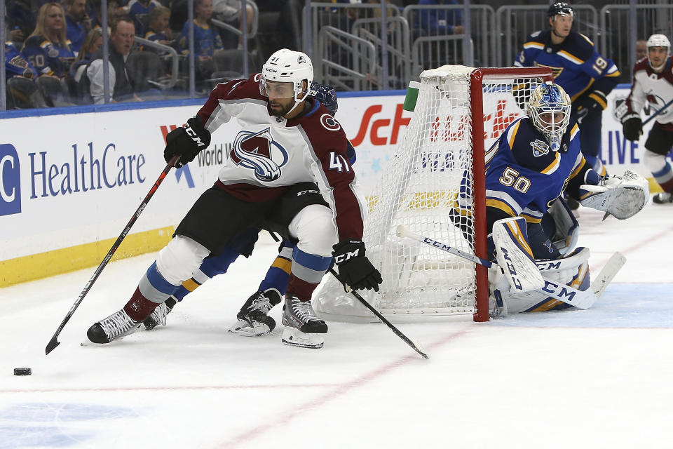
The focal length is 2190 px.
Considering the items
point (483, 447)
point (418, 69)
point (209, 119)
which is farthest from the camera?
point (418, 69)

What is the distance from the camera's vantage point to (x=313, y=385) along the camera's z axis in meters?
5.96

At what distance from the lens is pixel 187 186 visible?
39.8 feet

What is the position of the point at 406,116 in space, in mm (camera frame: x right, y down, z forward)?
(480, -741, 15047)

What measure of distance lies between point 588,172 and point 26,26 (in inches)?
147

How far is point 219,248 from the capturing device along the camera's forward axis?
6.89 meters

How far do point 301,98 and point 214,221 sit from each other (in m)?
0.48

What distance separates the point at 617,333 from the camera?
7273 mm

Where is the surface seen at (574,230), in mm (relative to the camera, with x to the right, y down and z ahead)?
(929, 23, 8531)

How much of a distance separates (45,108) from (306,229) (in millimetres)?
3558

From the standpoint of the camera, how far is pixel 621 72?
17.6 metres

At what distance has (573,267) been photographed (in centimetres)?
789

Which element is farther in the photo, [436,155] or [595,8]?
[595,8]

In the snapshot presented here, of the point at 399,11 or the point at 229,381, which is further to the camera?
the point at 399,11

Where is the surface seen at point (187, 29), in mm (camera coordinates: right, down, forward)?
(-893, -1166, 13094)

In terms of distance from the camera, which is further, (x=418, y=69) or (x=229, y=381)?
(x=418, y=69)

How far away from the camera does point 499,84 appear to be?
8.44m

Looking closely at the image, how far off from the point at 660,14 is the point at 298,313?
1139 cm

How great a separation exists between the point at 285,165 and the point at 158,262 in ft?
1.79

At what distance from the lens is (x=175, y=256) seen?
6.75m

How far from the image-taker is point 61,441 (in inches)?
197

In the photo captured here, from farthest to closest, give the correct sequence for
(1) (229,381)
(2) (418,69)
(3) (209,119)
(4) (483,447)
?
(2) (418,69) > (3) (209,119) > (1) (229,381) > (4) (483,447)

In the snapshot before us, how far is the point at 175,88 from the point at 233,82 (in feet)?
18.4
